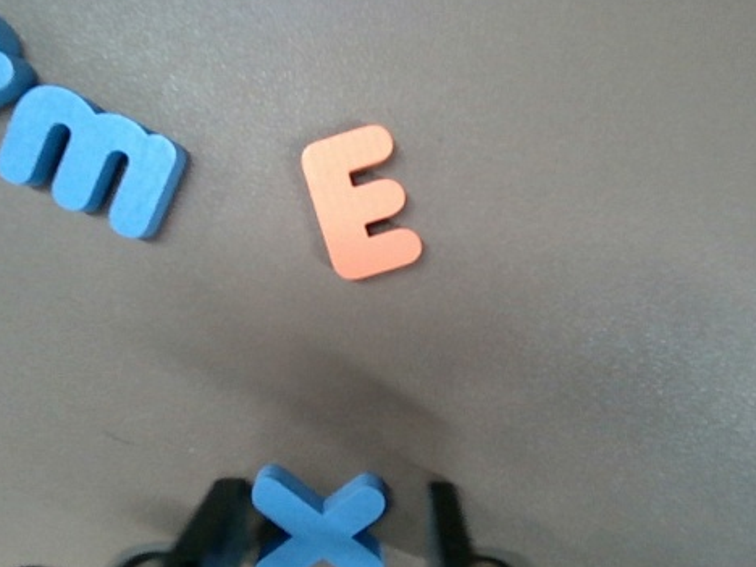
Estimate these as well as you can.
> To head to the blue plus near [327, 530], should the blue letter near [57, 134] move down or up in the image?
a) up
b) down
b) down
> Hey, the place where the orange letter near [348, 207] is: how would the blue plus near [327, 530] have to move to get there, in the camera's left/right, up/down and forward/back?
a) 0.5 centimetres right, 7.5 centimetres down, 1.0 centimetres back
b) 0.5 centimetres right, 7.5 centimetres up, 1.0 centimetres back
b) 0.5 centimetres right, 7.5 centimetres up, 1.0 centimetres back
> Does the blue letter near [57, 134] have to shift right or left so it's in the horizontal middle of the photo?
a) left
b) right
b) right
